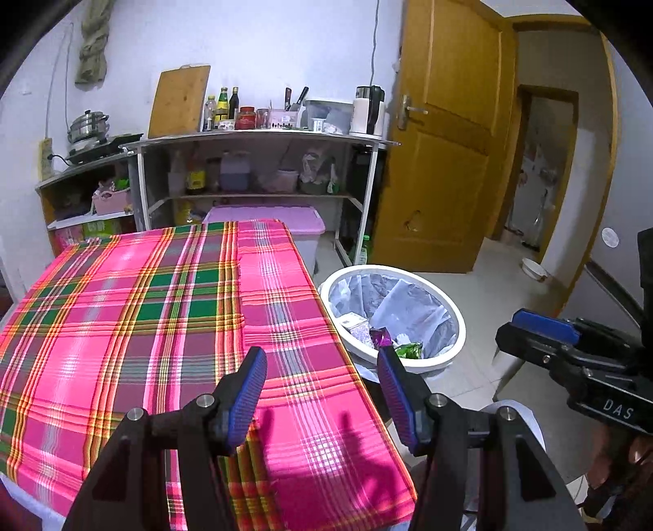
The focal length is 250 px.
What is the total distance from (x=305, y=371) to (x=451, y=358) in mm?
202

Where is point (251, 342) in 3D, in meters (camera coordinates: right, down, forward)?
(-0.077, 0.060, 0.254)

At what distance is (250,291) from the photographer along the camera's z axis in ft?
1.076

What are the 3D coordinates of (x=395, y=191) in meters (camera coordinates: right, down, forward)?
(0.361, -0.476, 1.167)

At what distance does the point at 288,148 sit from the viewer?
125.0cm

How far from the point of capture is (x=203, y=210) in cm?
123.9

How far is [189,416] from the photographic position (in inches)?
2.55

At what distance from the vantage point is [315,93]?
1092 millimetres

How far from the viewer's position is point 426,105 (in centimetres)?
91.6

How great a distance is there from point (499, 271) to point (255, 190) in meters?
1.913

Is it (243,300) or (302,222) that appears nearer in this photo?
(243,300)

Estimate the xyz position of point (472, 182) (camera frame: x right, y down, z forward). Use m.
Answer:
(0.877, -0.607, 1.202)

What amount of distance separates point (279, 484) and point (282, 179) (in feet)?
4.175

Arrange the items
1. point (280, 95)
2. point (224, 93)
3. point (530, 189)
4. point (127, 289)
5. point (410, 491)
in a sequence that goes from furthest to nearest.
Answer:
point (530, 189) → point (280, 95) → point (224, 93) → point (127, 289) → point (410, 491)

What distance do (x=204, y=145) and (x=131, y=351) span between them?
120.9 centimetres

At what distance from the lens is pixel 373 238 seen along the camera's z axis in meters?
1.290

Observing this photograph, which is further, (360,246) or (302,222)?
(360,246)

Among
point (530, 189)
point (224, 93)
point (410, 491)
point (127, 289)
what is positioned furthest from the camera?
point (530, 189)

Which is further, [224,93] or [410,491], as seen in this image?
[224,93]

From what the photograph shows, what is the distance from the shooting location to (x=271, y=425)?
0.181 m

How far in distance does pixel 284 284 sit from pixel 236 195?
3.334 feet

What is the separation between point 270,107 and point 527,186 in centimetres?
299.9

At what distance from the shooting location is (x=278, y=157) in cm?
126.3
